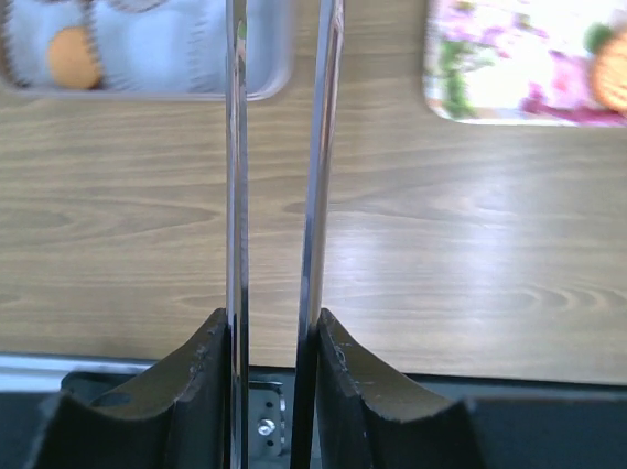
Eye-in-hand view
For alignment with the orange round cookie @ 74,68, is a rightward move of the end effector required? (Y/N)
N
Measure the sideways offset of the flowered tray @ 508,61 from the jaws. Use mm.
right by 148 millimetres
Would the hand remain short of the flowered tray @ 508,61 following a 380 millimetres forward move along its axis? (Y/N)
N
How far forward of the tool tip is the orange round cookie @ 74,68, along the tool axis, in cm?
20.3 centimetres
